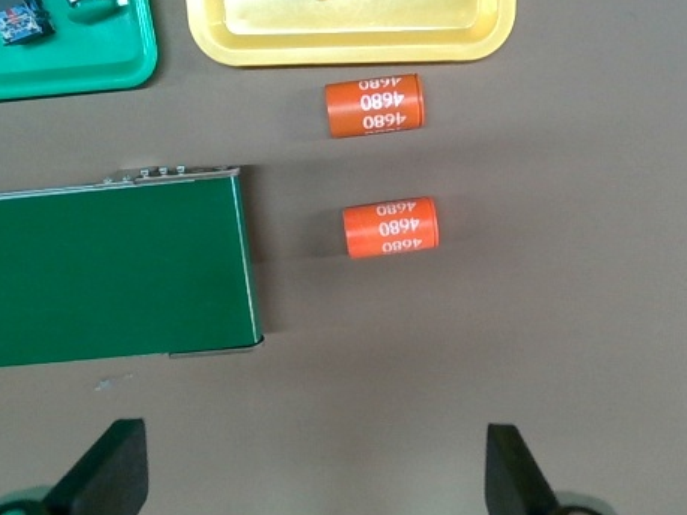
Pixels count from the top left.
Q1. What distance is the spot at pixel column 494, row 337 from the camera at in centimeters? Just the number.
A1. 58.9

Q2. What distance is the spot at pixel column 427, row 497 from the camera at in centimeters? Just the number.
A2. 65.8

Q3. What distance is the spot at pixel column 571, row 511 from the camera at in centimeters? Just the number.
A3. 10.9

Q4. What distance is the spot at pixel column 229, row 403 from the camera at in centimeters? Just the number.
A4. 61.4

